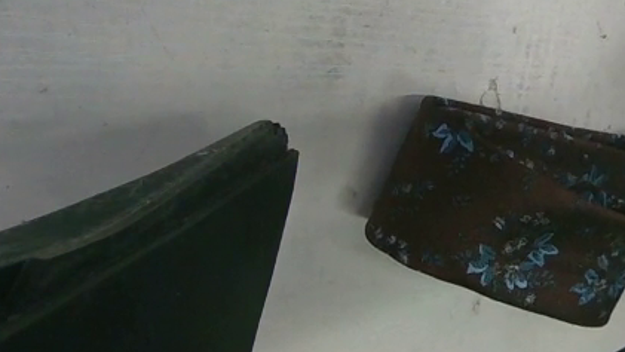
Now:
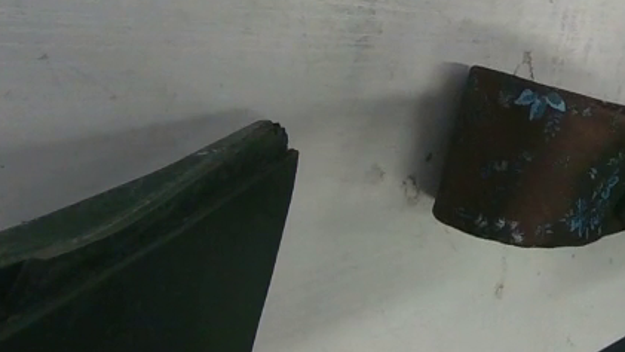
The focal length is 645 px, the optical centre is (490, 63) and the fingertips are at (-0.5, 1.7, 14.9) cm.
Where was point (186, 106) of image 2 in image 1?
[170, 132]
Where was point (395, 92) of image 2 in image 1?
[366, 117]
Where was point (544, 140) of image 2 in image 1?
[502, 165]
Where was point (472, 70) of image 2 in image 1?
[425, 100]
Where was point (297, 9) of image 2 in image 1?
[271, 44]
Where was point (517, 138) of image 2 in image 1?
[474, 164]
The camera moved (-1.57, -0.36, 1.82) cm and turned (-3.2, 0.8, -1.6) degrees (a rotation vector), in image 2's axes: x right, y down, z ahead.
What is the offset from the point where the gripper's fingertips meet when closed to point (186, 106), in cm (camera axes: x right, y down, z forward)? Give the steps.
In image 1: (170, 132)
Lens distortion: small
With the camera's turn undone = (170, 132) rotated by (3.2, -0.8, 1.6) degrees = (159, 87)
Disparity in x = 159 - 186 = -27 px
Pixels from centre = 159 - 490 = -331 px
Depth = (focal length × move right - pixels from centre × move ahead) / disparity = (645 × (-1.57) - (-331) × 1.82) / (-27) = (-1012.65 - (-602.42)) / (-27) = -410.23 / (-27) = 15.2 cm
Right of the camera = (x - centre x) × depth / focal length = (186 - 490) × 15.2 / 645 = -7.2 cm
Down from the camera = (y - centre y) × depth / focal length = (106 - 63) × 15.2 / 645 = 1.0 cm
From the fingertips = (right, down, depth) - fingertips = (-7.2, 1.0, 15.2) - (-0.5, 1.7, 14.9) = (-6.7, -0.7, 0.3) cm
Between the fingers? no
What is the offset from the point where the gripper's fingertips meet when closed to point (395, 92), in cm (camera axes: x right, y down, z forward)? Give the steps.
In image 1: (366, 117)
Lens distortion: small
With the camera's turn undone = (366, 117) rotated by (3.2, -0.8, 1.6) degrees = (356, 77)
Disparity in x = 356 - 395 = -39 px
Pixels from centre = 356 - 490 = -134 px
Depth = (focal length × move right - pixels from centre × move ahead) / disparity = (645 × (-1.57) - (-134) × 1.82) / (-39) = (-1012.65 - (-243.88)) / (-39) = -768.77 / (-39) = 19.7 cm
Right of the camera = (x - centre x) × depth / focal length = (395 - 490) × 19.7 / 645 = -2.9 cm
Down from the camera = (y - centre y) × depth / focal length = (92 - 63) × 19.7 / 645 = 0.9 cm
From the fingertips = (right, down, depth) - fingertips = (-2.9, 0.9, 19.7) - (-0.5, 1.7, 14.9) = (-2.4, -0.8, 4.8) cm
Between the fingers? no
